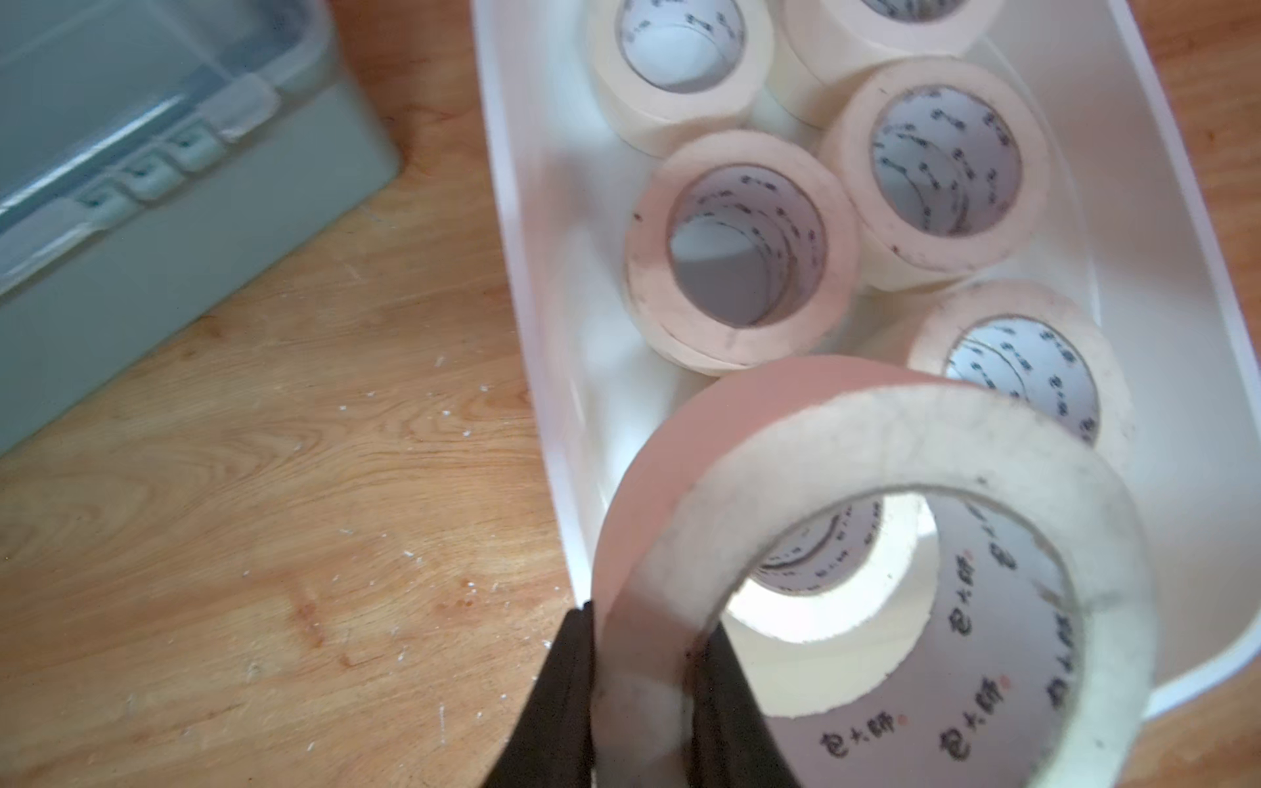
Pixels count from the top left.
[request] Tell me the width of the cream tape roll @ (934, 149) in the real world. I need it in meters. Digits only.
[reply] 0.108
